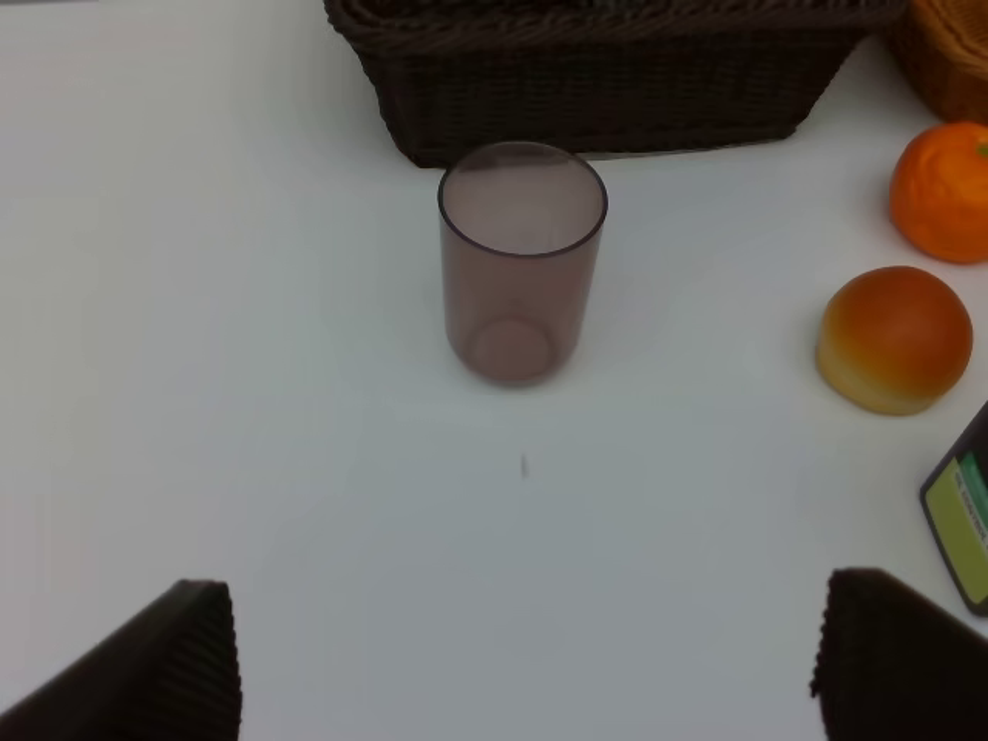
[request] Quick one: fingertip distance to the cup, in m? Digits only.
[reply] 0.239
